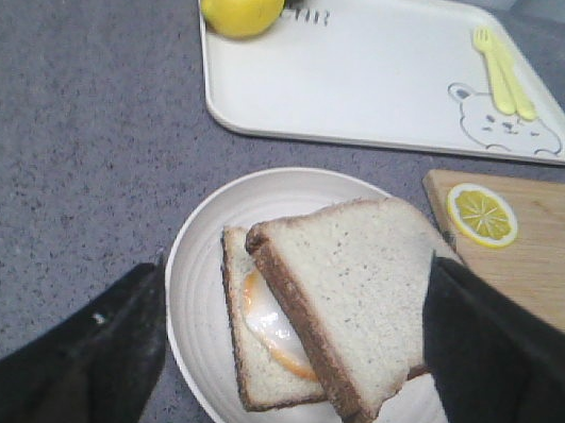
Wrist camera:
Comparing the point at 27,105 with the point at 69,34, the object at greater depth is the point at 69,34.
Subtracting the depth of the point at 372,345 from that of the point at 334,31 gives 10.4 inches.
A string stretched from the point at 27,105 to the point at 334,31 would measure 12.2 inches.
Between the point at 51,28 and the point at 441,384, the lens is nearest to the point at 441,384.
